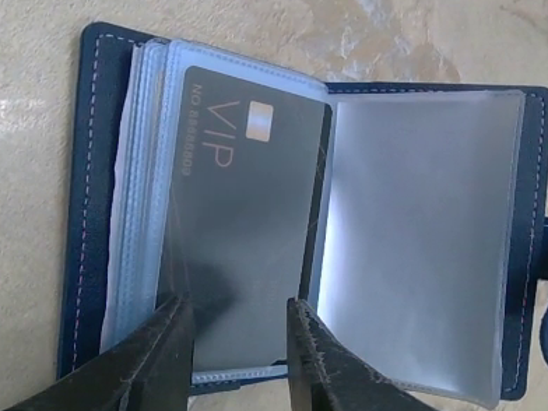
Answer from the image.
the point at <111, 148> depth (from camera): 6 in.
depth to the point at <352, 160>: 7 in.
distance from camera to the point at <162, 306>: 5 in.
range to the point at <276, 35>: 7 in.
